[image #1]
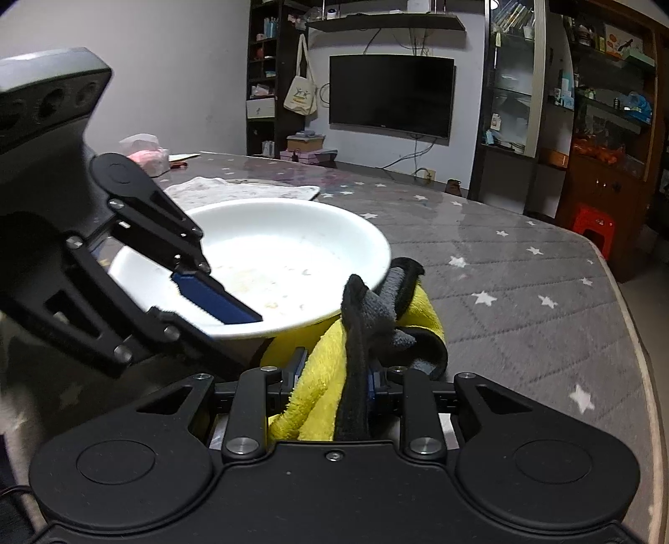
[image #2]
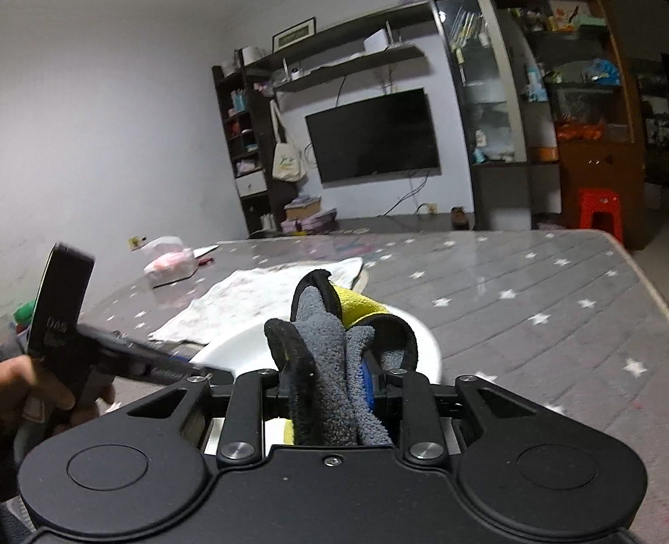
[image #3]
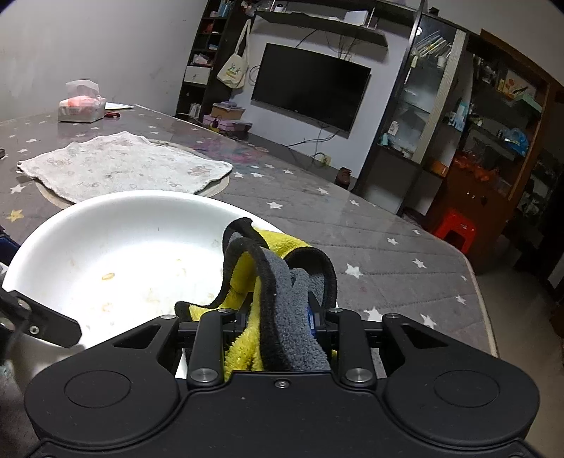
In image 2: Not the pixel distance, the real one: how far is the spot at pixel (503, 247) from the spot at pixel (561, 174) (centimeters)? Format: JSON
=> {"answer_cm": 185.1}
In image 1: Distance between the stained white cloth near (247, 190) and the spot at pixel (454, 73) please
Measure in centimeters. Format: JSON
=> {"answer_cm": 207.3}
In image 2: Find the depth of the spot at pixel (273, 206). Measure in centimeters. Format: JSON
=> {"answer_cm": 276.5}
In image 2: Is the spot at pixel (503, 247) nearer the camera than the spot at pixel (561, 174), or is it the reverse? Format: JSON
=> {"answer": "spot at pixel (503, 247)"}
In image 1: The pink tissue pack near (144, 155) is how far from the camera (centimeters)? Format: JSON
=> {"answer_cm": 60.6}
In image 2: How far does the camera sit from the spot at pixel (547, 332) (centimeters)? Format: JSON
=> {"answer_cm": 27.1}
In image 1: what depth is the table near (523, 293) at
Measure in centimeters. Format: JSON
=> {"answer_cm": 27.0}
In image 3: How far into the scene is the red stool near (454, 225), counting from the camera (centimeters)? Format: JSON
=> {"answer_cm": 165.2}
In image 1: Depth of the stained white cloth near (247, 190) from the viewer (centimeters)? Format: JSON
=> {"answer_cm": 51.7}
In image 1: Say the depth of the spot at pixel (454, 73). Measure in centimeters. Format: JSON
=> {"answer_cm": 176.9}
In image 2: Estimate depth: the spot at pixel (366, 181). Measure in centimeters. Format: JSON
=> {"answer_cm": 256.9}
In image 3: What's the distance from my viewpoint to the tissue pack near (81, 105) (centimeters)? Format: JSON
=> {"answer_cm": 45.2}
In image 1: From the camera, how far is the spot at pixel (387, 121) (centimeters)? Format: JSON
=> {"answer_cm": 220.3}
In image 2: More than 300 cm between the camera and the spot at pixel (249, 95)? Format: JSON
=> {"answer": false}
